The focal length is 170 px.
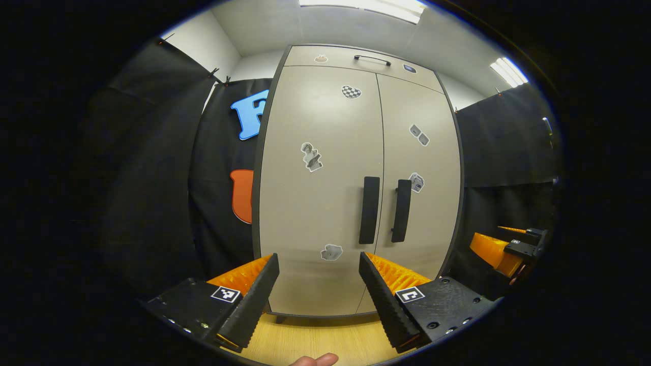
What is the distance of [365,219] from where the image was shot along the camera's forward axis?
0.867 ft

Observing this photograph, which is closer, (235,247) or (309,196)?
(309,196)

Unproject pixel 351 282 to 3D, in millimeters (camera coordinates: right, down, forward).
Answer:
(60, 242, 296)

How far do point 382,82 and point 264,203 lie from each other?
0.400 m

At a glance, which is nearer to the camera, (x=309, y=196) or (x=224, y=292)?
(x=224, y=292)

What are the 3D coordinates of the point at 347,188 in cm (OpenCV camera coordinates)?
(4.2, 0.5, 29.0)

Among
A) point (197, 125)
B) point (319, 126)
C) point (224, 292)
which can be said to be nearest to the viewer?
point (224, 292)

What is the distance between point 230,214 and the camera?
2.031 ft

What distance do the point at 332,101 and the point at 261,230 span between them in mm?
317

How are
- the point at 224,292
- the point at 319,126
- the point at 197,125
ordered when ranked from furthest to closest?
the point at 197,125 → the point at 319,126 → the point at 224,292

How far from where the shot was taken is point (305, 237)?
0.941 feet

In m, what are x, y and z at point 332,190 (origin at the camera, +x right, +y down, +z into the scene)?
(0.015, 0.009, 0.288)

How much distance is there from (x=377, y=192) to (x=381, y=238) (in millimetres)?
114

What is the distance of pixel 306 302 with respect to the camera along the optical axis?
29.2cm

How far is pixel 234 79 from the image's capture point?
699mm

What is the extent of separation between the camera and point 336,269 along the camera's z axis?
0.959ft

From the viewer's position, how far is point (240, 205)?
629 mm

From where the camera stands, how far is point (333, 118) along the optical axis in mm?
287

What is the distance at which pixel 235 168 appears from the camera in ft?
2.116

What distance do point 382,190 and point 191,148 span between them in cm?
76.6

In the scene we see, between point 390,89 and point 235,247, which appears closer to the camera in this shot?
point 390,89

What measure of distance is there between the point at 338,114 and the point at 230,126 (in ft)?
2.094

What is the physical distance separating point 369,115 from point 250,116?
0.637 metres
